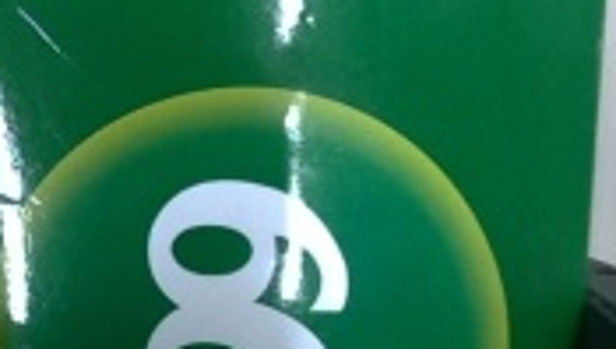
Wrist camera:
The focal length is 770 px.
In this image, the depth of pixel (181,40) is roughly 3 in.
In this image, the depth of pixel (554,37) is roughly 3 in.
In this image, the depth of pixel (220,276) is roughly 3 in.
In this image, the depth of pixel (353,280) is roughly 3 in.
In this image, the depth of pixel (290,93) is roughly 3 in.
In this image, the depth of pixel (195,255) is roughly 3 in.
